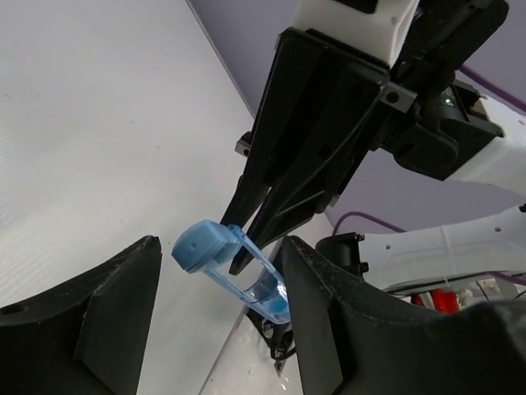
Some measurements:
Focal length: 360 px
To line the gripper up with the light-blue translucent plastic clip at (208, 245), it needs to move 0.004m left.
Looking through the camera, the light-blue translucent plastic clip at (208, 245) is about 0.134m away.
